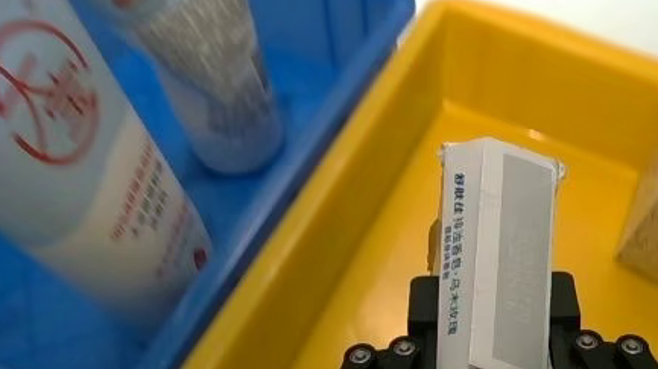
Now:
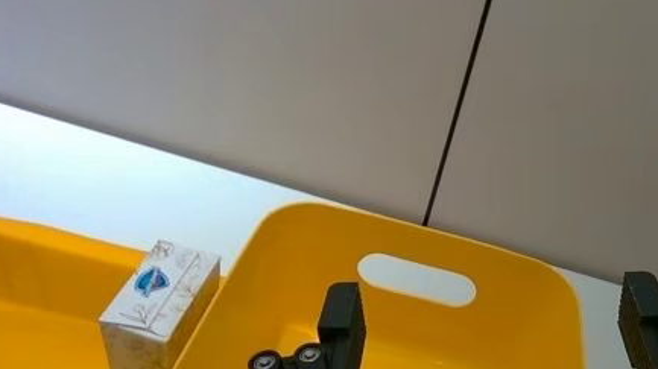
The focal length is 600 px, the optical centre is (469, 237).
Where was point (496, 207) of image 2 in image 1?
out of view
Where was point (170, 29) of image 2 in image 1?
out of view
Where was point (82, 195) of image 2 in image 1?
out of view
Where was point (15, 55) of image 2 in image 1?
out of view
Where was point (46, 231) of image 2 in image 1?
[552, 26]
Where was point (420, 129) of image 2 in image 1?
out of view
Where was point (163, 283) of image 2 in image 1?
out of view
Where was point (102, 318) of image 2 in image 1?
out of view
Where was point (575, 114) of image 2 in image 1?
out of view
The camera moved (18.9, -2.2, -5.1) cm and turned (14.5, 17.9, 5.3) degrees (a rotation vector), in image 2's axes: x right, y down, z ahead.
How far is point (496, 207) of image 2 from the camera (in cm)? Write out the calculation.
Same point in image 1: out of view, so can't triangulate
Depth by eye ≈ 51.4 cm
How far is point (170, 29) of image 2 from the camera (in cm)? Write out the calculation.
Same point in image 1: out of view, so can't triangulate
Depth by eye ≈ 45.2 cm
